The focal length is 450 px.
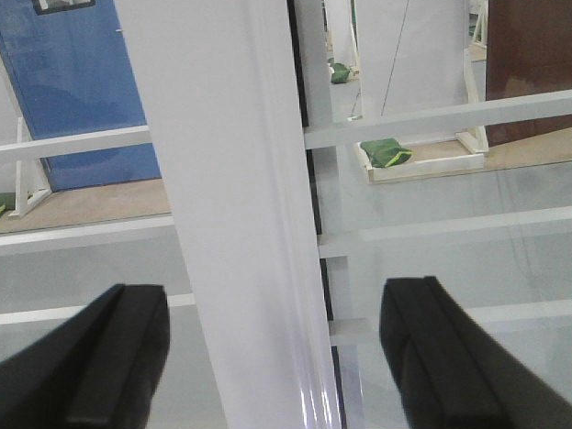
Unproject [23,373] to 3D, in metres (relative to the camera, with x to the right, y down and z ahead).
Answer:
(-0.043, 0.026, 0.075)

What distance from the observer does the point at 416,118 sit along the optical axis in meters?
0.26

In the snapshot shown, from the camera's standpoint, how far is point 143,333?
9.4 centimetres

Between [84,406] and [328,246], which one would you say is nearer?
[84,406]

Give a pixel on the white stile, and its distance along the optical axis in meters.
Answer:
(240, 224), 0.259 meters

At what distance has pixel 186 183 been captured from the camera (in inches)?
9.78

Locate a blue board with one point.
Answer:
(74,85)

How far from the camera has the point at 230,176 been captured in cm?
24.7

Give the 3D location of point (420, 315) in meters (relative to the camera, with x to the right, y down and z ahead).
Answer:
(0.028, 0.021, 0.096)

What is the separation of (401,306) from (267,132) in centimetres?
15.6

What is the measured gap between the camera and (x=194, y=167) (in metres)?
0.24

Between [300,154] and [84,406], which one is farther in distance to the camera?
[300,154]

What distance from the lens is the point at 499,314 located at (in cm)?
32.8

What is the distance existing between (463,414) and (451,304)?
3.1 cm

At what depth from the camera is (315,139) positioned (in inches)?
10.78

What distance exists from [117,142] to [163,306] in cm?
19.5

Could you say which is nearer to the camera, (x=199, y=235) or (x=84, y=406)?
(x=84, y=406)

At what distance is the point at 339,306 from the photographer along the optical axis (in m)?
0.30

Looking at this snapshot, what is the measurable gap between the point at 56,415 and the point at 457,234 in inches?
10.57
